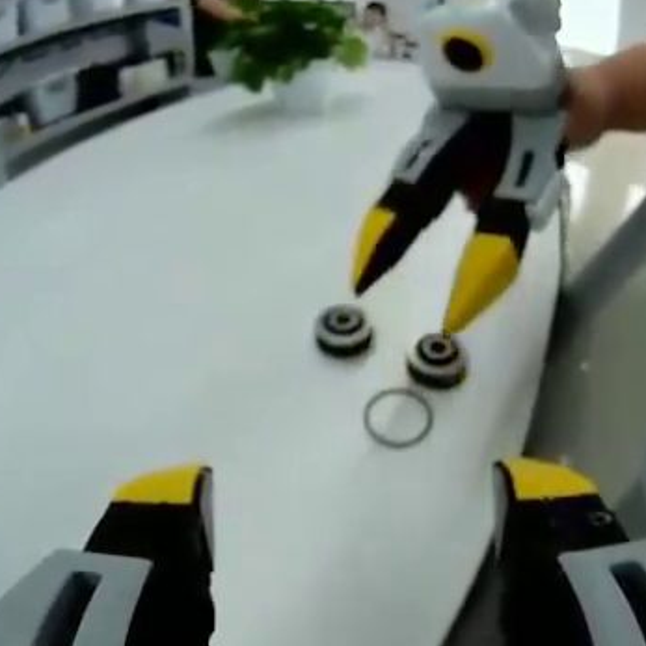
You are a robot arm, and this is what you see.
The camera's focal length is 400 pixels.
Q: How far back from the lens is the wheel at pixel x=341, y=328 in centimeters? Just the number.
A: 28.3
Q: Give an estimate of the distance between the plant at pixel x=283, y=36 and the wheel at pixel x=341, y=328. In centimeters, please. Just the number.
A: 70.2
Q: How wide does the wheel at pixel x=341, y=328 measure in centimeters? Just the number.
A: 4.0
